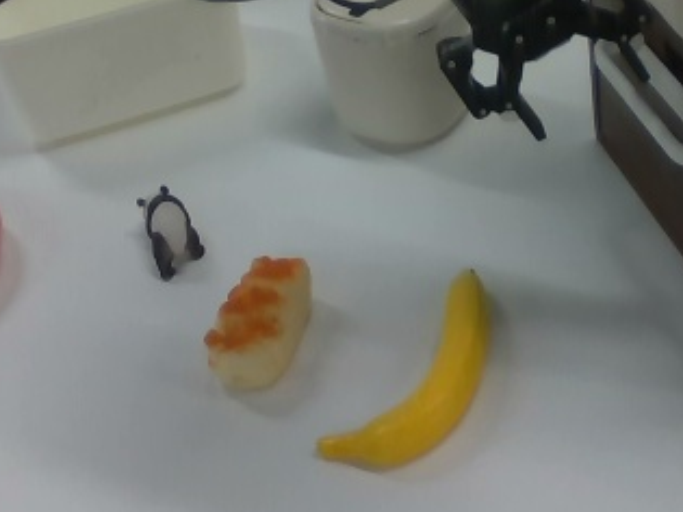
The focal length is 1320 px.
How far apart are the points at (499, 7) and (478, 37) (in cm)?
4.7
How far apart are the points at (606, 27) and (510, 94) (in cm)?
8.2
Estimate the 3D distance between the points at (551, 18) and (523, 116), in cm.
8.6
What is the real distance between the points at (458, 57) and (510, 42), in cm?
4.1
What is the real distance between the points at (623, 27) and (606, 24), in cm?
1.6
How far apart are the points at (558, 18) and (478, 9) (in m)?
0.061
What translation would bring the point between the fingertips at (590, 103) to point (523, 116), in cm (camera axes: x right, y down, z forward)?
-5.0, 0.9, -1.4
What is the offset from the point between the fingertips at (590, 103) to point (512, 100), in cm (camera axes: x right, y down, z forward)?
-5.8, -0.2, -2.4
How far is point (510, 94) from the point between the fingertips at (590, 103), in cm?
6.6
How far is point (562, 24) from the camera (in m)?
0.891
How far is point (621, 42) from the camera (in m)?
0.913
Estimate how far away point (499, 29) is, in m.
0.897
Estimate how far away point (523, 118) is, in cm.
94.0
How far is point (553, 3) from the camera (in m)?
0.891
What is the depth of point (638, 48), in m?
0.924
